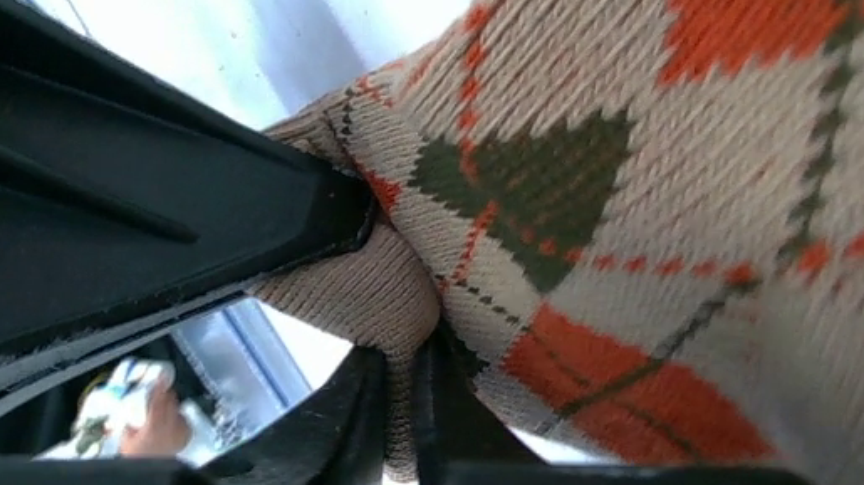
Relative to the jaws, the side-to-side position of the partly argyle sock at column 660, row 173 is 32 millimetres to the right.
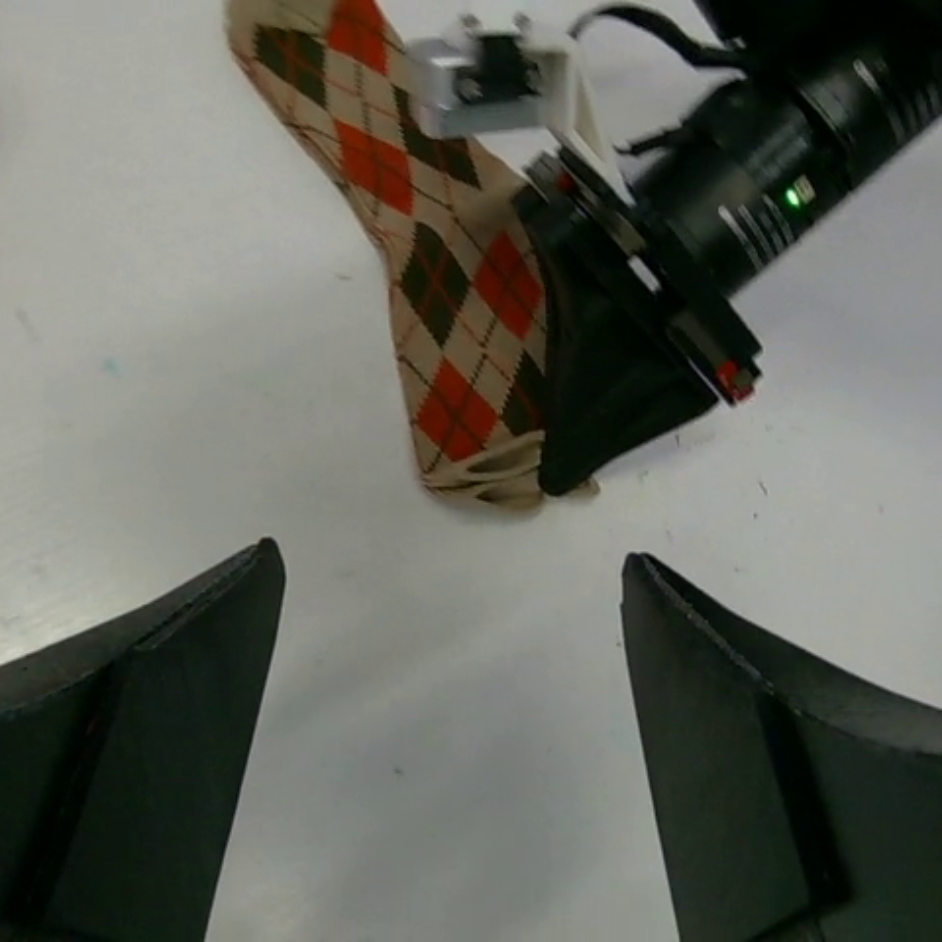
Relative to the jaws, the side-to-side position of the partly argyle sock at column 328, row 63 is 69 millimetres to the left.
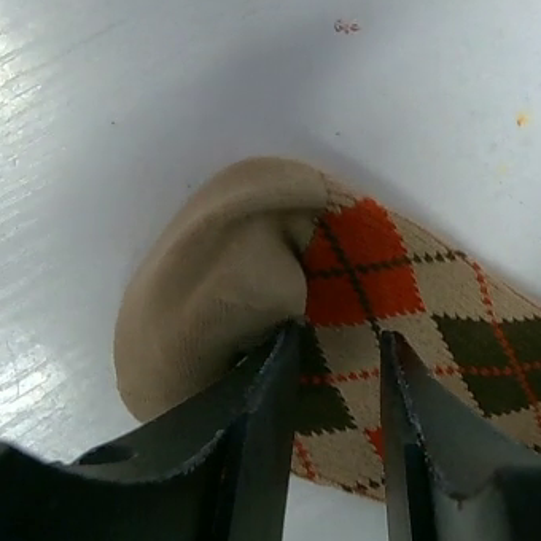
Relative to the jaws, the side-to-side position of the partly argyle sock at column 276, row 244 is 15 millimetres to the left.
